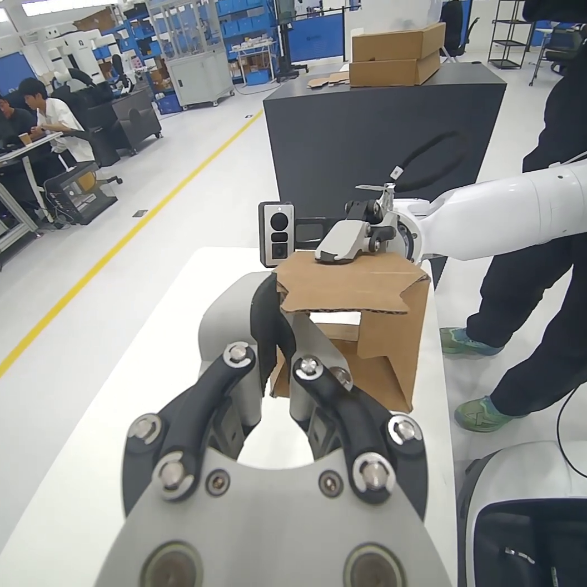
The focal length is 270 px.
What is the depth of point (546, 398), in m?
0.709
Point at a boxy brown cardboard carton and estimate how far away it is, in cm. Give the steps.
Position in the image: (417, 43)
Opposite edges: (396, 32), (401, 60)
Span in pixels = √((401 - 396)² + (60 - 32)²) = 28 px
Real span ≈ 7.1 cm
Depth = focal length × real span / span in pixels = 270 × 7.1 / 28 = 68.5 cm
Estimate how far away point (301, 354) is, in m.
0.095
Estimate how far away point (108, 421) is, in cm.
45.1
